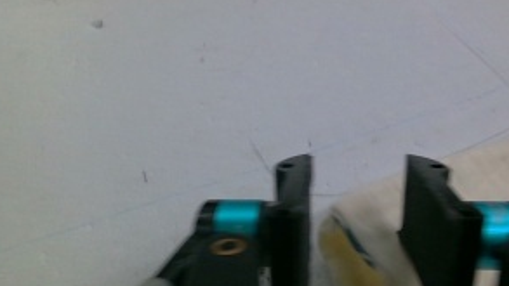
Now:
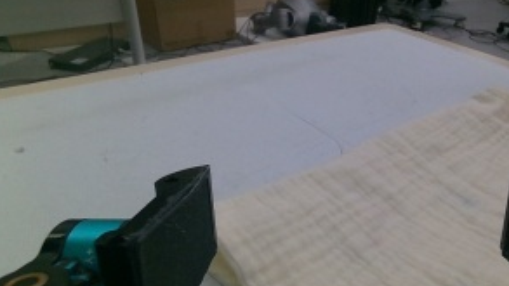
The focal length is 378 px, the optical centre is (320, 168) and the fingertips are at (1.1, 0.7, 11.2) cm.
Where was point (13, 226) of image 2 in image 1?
[82, 144]
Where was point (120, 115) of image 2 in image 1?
out of view
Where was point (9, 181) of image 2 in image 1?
[82, 70]
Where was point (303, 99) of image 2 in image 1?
[466, 12]
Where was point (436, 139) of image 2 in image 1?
out of view
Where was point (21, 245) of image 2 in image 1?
[90, 177]
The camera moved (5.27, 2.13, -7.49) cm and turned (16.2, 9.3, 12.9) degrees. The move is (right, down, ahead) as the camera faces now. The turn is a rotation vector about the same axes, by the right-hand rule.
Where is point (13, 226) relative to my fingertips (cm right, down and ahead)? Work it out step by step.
Same point in image 1: (82, 144)
Lens distortion: small
Corrected for the turn = (82, 144) rotated by (-16.2, -9.3, -12.9) degrees = (-15, 328)
Disparity in y = 328 - 226 = 102 px
Pixels from centre = 328 - 168 = 160 px
Depth = (focal length * move down - pixels from centre * move ahead) / disparity = (378 * 2.13 - 160 * (-7.49)) / 102 = (805.14 - (-1198.4)) / 102 = 2003.54 / 102 = 19.6 cm
Right of the camera: about -16.1 cm
Down from the camera: about 3.0 cm
From the fingertips = (right, down, depth) - fingertips = (-16.1, 3.0, 19.6) - (1.1, 0.7, 11.2) = (-17.2, 2.3, 8.4) cm
If I closed now, would that point be between the fingertips? no
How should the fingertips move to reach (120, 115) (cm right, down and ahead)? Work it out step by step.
Same point in image 1: out of view, so can't triangulate
Depth: about 30.3 cm
Right of the camera = (x - centre x) * depth / focal length = (120 - 320) * 30.3 / 378 = -16.0 cm
Down from the camera = (y - centre y) * depth / focal length = (115 - 168) * 30.3 / 378 = -4.2 cm
From the fingertips = (right, down, depth) - fingertips = (-16.0, -4.2, 30.3) - (1.1, 0.7, 11.2) = (-17.1, -4.9, 19.1) cm
If I closed now, would that point be between the fingertips? no
